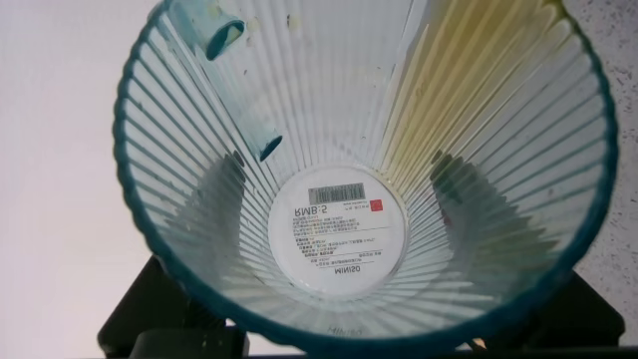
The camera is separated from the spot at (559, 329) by seven centimetres.
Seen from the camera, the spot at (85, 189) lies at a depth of twenty-five centimetres.
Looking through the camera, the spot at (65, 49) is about twenty-five centimetres away.
